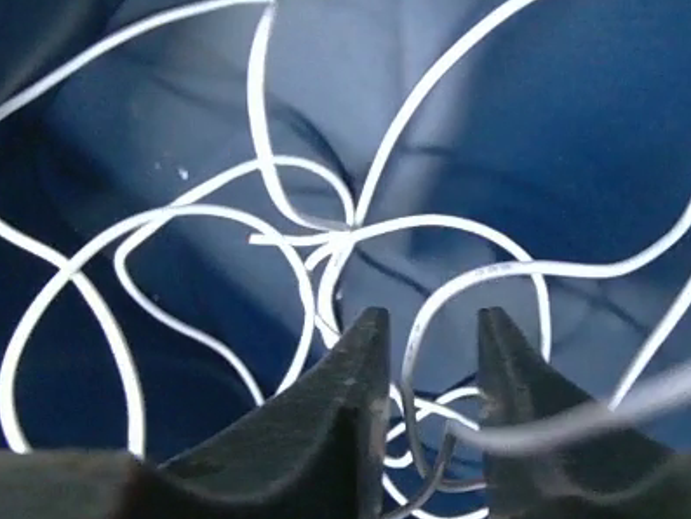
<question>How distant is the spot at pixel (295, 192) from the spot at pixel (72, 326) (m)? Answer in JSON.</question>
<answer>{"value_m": 0.06}</answer>
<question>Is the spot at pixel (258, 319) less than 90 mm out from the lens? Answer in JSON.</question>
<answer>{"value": false}</answer>
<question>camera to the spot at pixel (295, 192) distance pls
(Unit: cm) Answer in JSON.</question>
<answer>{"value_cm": 16}</answer>
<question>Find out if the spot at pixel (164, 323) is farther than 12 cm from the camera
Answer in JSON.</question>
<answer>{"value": true}</answer>
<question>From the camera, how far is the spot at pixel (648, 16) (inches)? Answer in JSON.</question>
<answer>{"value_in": 5}</answer>
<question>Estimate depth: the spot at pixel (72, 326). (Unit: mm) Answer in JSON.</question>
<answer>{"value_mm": 171}</answer>
